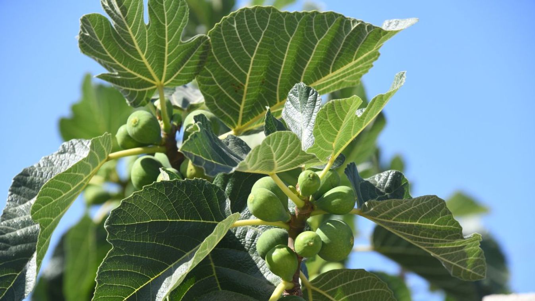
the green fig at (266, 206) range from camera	65.4 cm.
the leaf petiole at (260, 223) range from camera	68.9 cm.
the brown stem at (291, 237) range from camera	68.4 cm.
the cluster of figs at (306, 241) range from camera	64.4 cm.
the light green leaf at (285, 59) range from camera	83.5 cm.
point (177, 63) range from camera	82.6 cm.
